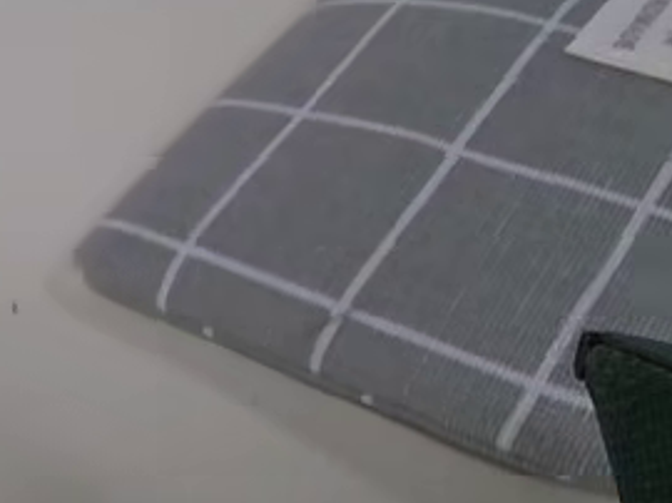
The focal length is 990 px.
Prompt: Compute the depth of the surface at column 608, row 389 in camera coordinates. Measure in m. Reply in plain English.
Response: The surface at column 608, row 389 sits about 0.105 m away.

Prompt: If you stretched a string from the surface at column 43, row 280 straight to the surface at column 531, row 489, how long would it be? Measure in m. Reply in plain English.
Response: It comes to 0.102 m.

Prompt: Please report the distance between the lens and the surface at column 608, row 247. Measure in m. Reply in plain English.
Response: 0.179 m.

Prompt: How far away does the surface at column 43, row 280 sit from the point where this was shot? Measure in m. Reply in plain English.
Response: The camera is 0.194 m from the surface at column 43, row 280.

